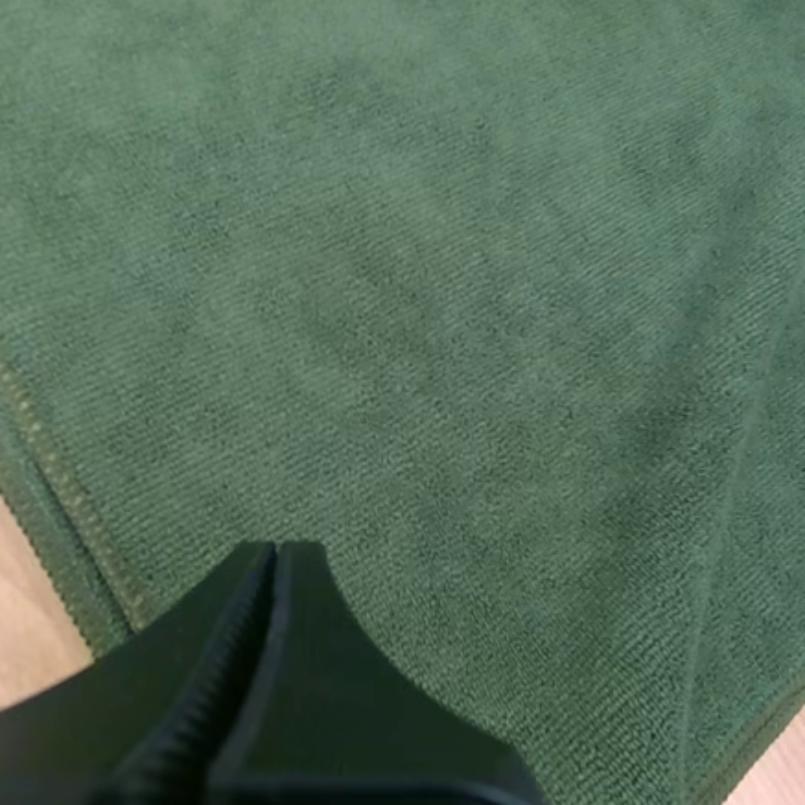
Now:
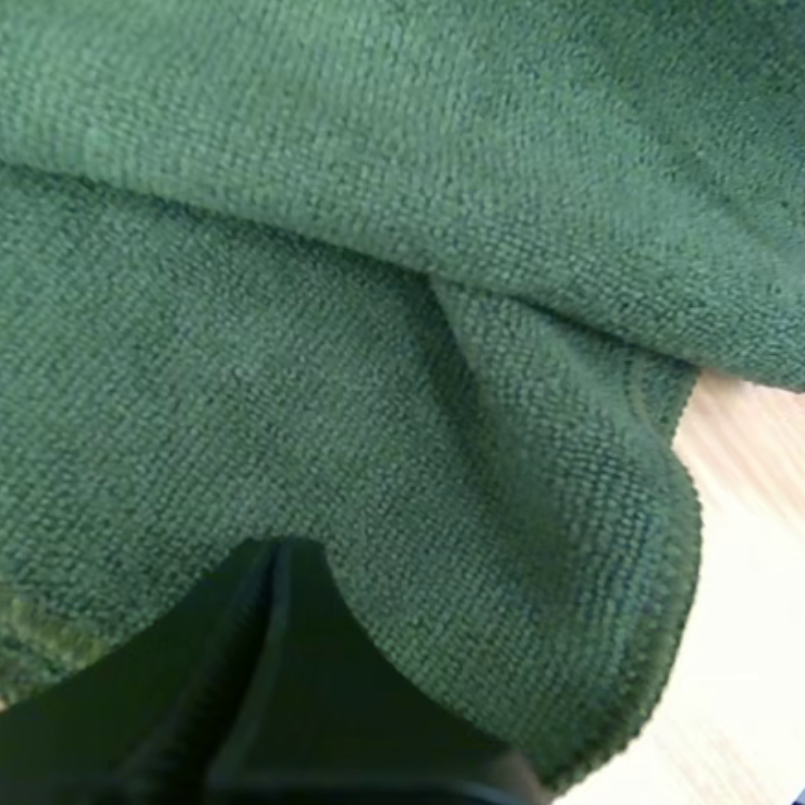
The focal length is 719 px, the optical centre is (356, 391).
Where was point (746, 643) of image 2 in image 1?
out of view
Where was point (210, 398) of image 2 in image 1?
hidden
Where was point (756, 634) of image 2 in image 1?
out of view
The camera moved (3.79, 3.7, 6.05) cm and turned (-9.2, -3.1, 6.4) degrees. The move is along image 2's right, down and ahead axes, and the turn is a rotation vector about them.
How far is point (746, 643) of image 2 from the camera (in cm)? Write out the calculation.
Match in image 1: out of view, so can't triangulate
Estimated depth ~ 14.4 cm
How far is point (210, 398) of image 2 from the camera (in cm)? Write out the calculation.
Match in image 1: hidden, so can't triangulate
Estimated depth ~ 12.2 cm
